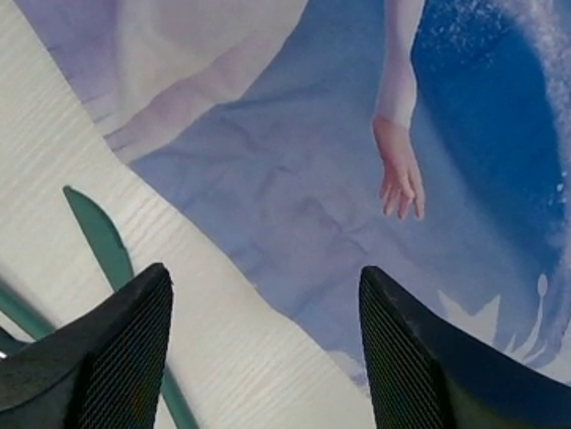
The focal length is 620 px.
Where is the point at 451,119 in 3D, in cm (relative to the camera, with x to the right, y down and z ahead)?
(7.2, -4.1, 26.8)

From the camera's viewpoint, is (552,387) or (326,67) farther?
(326,67)

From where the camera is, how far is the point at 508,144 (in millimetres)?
275

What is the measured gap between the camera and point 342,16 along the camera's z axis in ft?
0.814

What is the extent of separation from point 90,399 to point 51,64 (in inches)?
8.46

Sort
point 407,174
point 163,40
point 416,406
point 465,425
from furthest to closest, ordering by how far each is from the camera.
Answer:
point 407,174
point 163,40
point 416,406
point 465,425

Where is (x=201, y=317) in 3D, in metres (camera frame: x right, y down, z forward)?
(-0.040, 0.049, 0.295)

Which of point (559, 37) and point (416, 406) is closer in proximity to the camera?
point (416, 406)

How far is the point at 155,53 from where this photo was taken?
247 millimetres

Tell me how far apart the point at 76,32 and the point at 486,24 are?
0.575 feet

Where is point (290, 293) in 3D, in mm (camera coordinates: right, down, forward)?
(2, 37, 292)

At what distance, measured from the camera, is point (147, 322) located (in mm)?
120

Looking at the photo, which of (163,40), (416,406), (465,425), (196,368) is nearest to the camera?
(465,425)

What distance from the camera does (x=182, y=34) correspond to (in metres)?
0.248

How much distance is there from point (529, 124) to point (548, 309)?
0.090 m

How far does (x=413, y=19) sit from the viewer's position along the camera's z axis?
10.24 inches

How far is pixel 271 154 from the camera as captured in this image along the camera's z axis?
0.273 metres

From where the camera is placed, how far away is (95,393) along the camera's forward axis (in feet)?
0.284

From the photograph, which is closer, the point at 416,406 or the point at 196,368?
the point at 416,406

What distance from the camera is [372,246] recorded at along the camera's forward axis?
0.933ft

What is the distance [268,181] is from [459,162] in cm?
8.4

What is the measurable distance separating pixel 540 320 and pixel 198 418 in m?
0.172

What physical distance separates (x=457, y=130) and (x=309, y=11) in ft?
0.268
